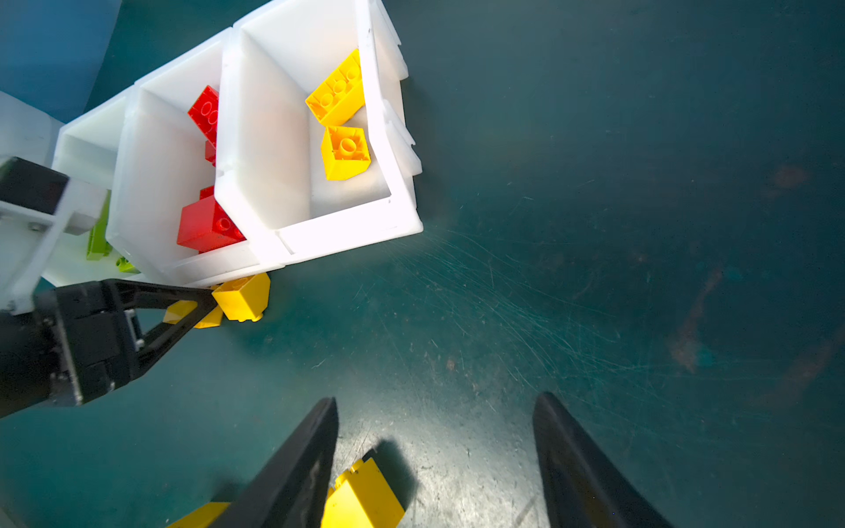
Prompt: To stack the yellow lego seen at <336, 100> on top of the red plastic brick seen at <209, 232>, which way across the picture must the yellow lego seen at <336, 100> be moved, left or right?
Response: Left

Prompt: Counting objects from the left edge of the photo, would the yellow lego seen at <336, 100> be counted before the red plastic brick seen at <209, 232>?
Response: No

